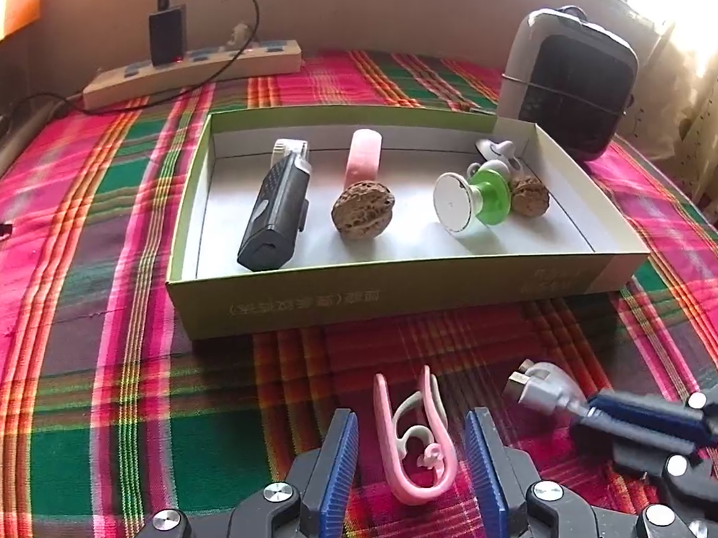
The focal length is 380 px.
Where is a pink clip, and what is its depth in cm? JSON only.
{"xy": [440, 458], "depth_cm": 12.9}
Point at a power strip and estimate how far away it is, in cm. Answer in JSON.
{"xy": [141, 78], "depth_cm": 26.0}
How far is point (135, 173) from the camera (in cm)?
19.5
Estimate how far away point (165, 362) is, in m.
0.131
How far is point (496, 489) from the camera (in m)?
0.079
